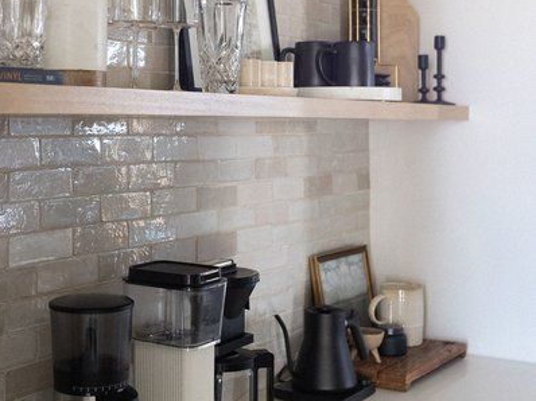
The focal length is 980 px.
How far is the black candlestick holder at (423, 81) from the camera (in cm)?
280.9
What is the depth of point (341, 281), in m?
2.748
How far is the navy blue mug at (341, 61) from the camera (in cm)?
236.5
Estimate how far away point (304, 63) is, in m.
2.361
